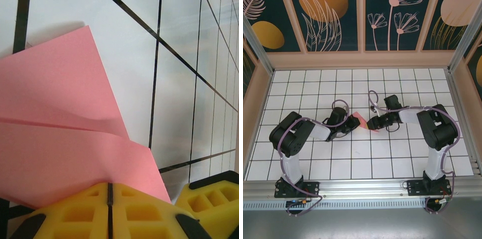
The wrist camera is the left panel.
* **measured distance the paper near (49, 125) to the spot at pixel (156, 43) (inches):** 4.2
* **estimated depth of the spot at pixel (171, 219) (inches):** 2.4
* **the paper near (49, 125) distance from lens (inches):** 2.9
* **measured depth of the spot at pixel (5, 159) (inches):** 2.3
